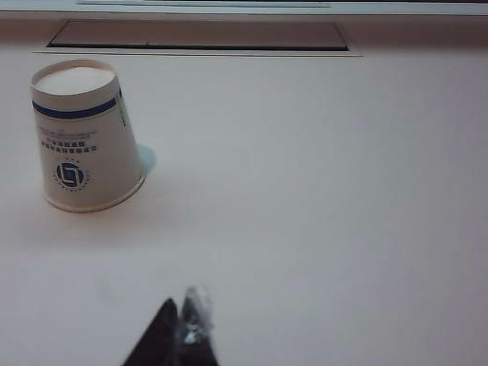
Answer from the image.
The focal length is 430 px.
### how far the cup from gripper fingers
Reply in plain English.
Measured from the fingertips, the cup is 20.1 centimeters away.

